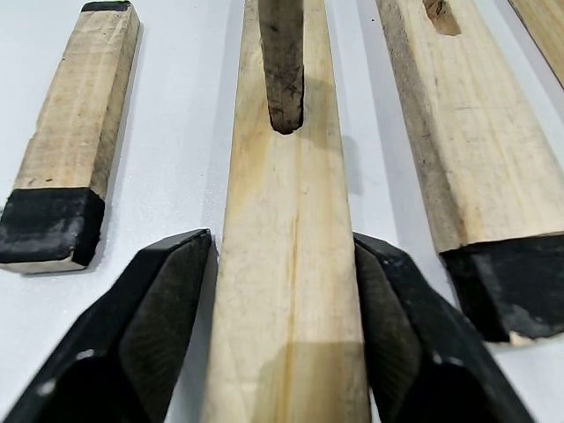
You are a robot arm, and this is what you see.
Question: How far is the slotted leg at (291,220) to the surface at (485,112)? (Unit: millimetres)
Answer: Just about 86 millimetres.

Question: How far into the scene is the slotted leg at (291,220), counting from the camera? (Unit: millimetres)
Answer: Its depth is about 78 millimetres.

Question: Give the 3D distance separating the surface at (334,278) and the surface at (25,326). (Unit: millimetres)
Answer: Around 99 millimetres, point to point.

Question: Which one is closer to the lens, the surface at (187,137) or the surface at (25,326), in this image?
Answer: The surface at (25,326) is closer to the camera.

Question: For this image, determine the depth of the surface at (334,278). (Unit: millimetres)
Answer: About 72 millimetres.

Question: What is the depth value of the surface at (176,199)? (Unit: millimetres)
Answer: 106 millimetres, roughly.

